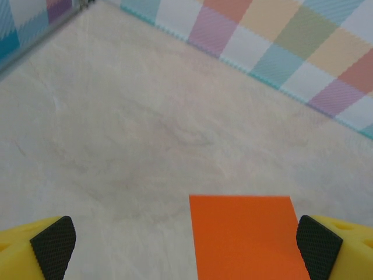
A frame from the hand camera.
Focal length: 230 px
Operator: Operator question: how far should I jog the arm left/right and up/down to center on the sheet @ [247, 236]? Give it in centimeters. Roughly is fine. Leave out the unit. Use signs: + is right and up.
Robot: +9, -20
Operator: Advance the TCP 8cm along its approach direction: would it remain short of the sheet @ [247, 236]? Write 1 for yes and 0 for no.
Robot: 1
